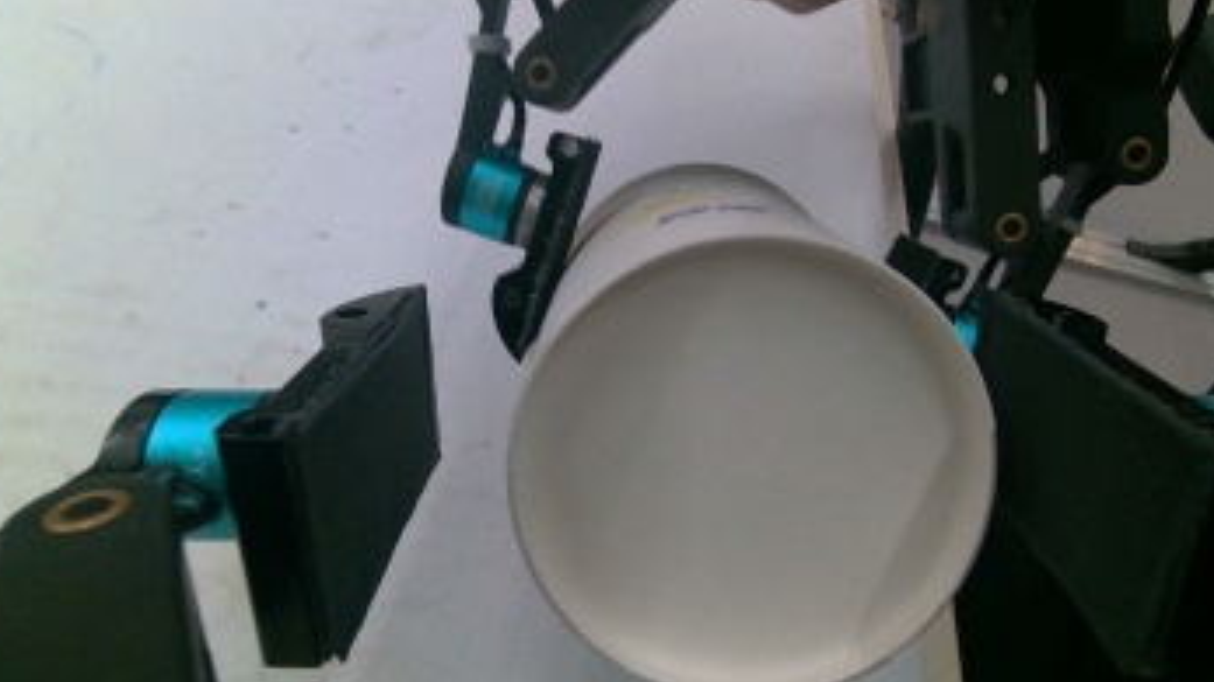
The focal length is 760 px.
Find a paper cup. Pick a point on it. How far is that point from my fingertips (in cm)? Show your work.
Where the fingertips would meet: at (698, 374), depth ≈ 11.4 cm
Paper cup: at (753, 431), depth ≈ 7.7 cm
Ahead = object depth - fingertip depth = 7.7 - 11.4 = -3.7 cm
Right of the fingertips ≈ 0.3 cm
Down from the fingertips ≈ 0.3 cm
Straight-line distance = sqrt(ahead^2 + right^2 + down^2) = sqrt((-3.7)^2 + 0.3^2 + 0.3^2) = 3.7 cm
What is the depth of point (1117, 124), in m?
0.125
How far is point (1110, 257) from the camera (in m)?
1.162
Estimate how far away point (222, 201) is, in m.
0.252
